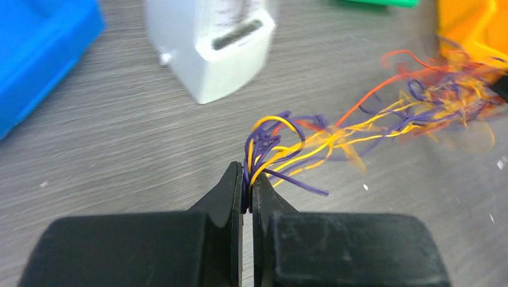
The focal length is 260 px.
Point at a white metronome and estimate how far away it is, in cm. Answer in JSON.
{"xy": [210, 34], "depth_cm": 20.4}
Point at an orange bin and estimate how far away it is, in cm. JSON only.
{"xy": [473, 25], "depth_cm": 33.8}
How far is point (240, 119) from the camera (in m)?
0.271
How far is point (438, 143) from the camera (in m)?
0.338
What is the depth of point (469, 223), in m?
0.314
